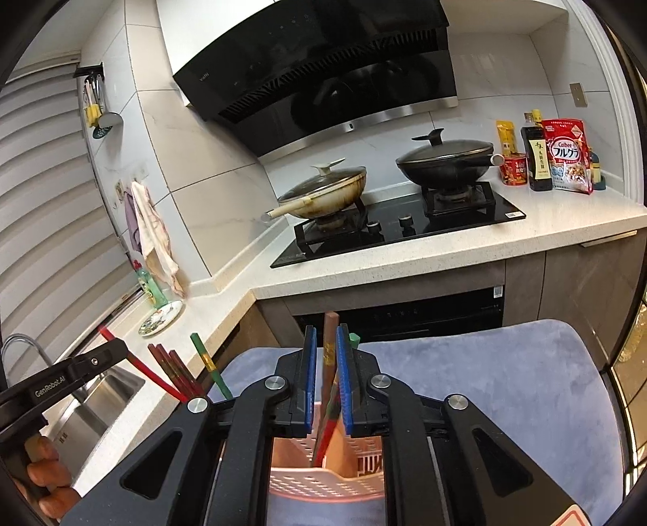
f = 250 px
Operator: What depth would a depth sensor at the camera report for the surface at (330,336) (centimetres)? Round it.
Robot: Approximately 12 cm
Operator: Looking at this photo, what's the depth of the surface at (381,430) (centimetres)? Round it.
Robot: Approximately 6 cm
Operator: How far from the camera would you say the surface at (476,90) is (centimetres)? Round it.
Robot: Approximately 68 cm
Operator: i need the depth for the surface at (449,185)
(Unit: centimetres) Round it.
Robot: Approximately 63 cm
Operator: Which is at less depth: the surface at (375,219) or the surface at (452,157)?
Robot: The surface at (452,157)
Operator: How far back from the lens is the surface at (123,191) (centimetres)? Round it.
Robot: Approximately 68 cm
